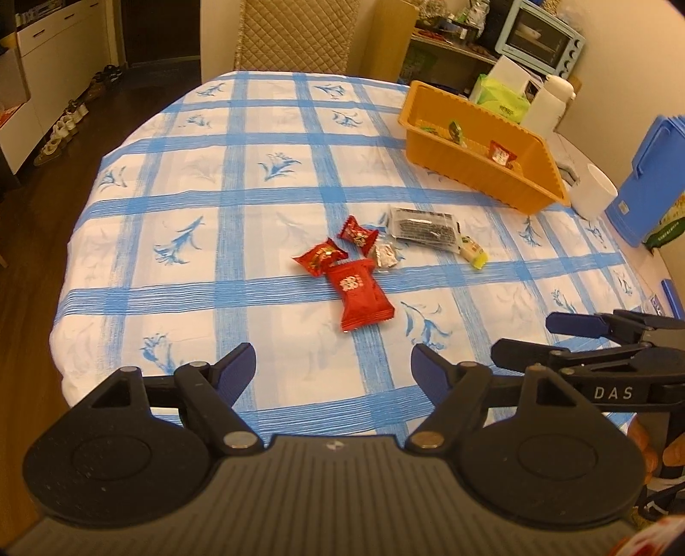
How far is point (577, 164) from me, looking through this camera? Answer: about 630mm
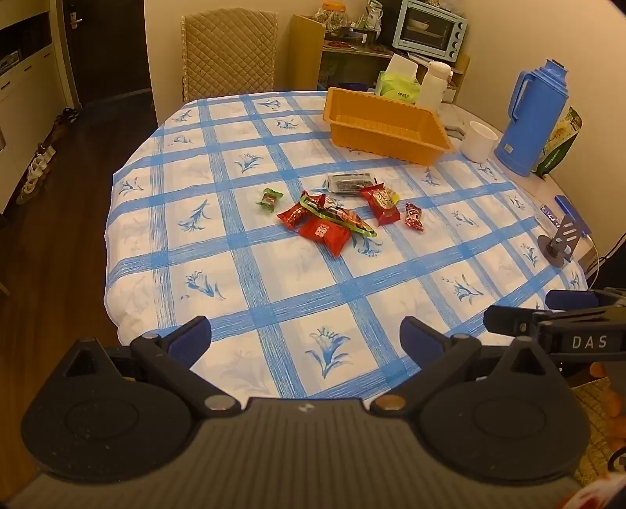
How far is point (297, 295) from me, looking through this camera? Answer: about 351mm
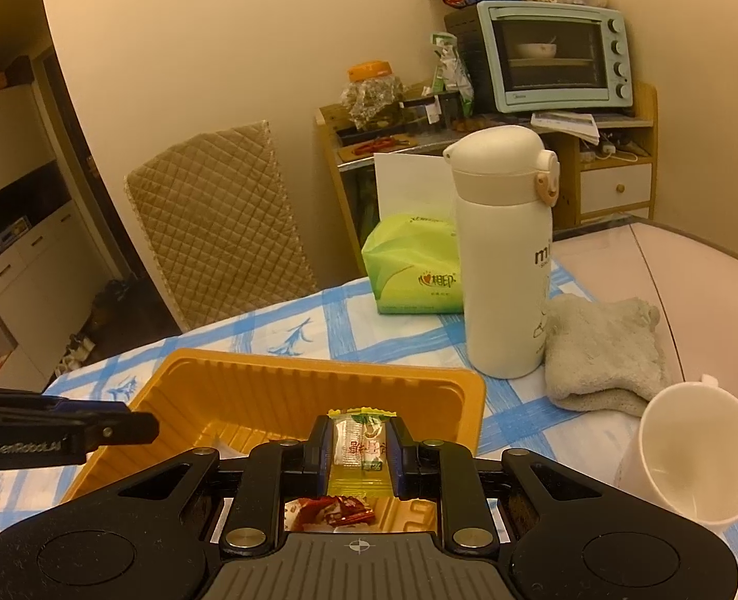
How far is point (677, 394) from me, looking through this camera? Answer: about 152mm
